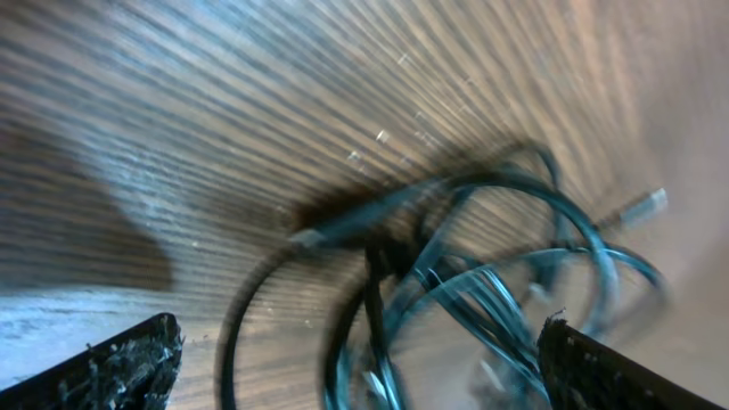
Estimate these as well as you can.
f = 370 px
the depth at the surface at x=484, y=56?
119 mm
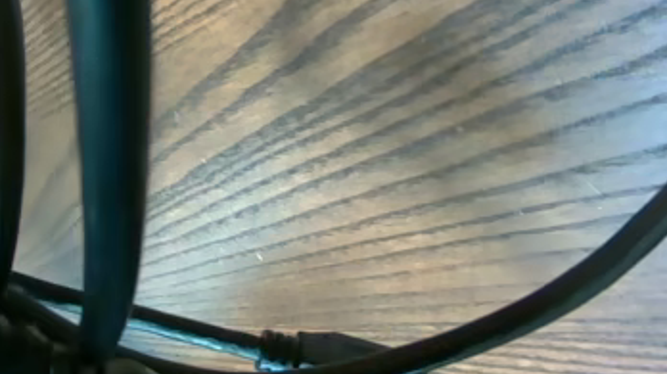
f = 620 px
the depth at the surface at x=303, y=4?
144 mm
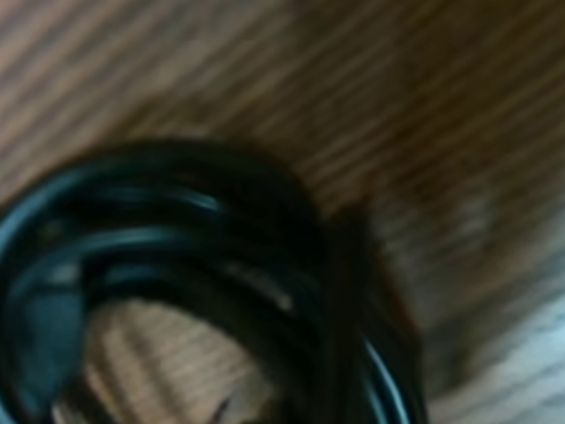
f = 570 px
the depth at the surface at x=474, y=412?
103 mm
